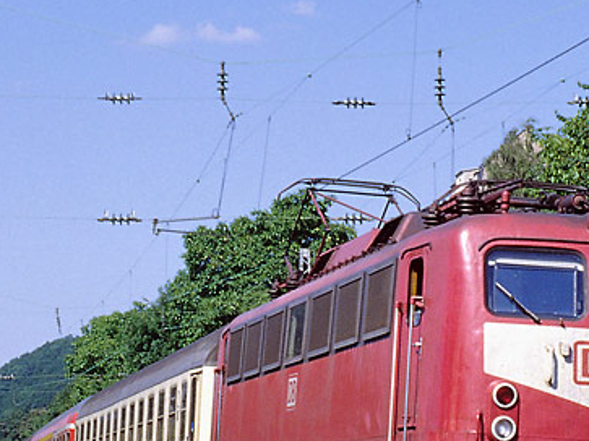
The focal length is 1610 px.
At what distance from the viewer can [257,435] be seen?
18.5 metres

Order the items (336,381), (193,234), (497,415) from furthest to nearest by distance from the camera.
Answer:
(193,234) → (336,381) → (497,415)

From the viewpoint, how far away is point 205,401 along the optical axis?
21941mm

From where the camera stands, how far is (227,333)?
816 inches

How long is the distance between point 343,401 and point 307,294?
1961mm

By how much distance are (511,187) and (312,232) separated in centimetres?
4297

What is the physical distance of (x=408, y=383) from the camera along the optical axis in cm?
1348

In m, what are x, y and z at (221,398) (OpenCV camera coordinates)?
(-0.94, 2.29, 20.66)

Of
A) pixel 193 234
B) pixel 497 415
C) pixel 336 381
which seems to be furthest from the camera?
pixel 193 234

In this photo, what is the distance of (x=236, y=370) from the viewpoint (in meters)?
19.8

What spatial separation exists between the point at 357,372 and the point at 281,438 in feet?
9.52

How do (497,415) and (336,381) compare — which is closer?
(497,415)

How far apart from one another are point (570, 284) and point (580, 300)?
0.16 metres

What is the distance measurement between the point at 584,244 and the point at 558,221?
31 cm

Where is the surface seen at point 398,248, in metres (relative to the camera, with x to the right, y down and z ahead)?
(0.91, 0.25, 14.18)

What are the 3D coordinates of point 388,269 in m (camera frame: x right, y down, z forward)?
(0.83, 0.44, 14.26)

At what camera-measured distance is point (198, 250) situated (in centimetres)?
6096

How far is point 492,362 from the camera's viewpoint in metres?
12.7

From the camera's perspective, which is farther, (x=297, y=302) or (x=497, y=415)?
(x=297, y=302)

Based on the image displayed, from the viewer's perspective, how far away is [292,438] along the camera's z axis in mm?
16939

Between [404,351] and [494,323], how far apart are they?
112 centimetres

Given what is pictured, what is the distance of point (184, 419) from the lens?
23.3 meters
